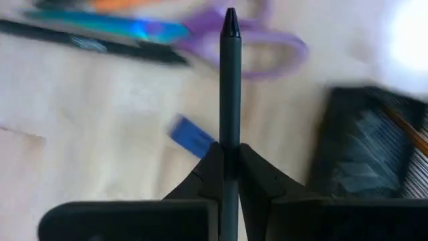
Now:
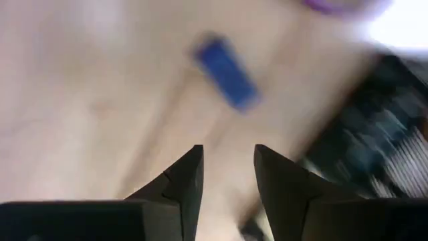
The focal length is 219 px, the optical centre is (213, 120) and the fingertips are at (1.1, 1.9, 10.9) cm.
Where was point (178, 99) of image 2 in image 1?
[168, 160]
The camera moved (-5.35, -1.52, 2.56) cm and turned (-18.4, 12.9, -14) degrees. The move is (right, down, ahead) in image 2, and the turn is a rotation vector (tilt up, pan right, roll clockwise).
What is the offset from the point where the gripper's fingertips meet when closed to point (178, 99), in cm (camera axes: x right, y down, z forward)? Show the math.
Same point in image 1: (168, 160)
Lens distortion: small
Without the rotation = (168, 160) rotated by (18.4, -12.9, 14) degrees = (113, 70)
Parallax in x = 113 - 178 = -65 px
Pixels from centre = 113 - 213 = -100 px
Depth = (focal length * move right - pixels from centre * move ahead) / parallax = (219 * (-5.35) - (-100) * 2.56) / (-65) = (-1171.65 - (-256)) / (-65) = -915.65 / (-65) = 14.1 cm
Right of the camera = (x - centre x) * depth / focal length = (178 - 213) * 14.1 / 219 = -2.3 cm
Down from the camera = (y - centre y) * depth / focal length = (99 - 120) * 14.1 / 219 = -1.4 cm
Offset = (right, down, depth) - fingertips = (-2.3, -1.4, 14.1) - (1.1, 1.9, 10.9) = (-3.4, -3.3, 3.2) cm
Between the fingers? no
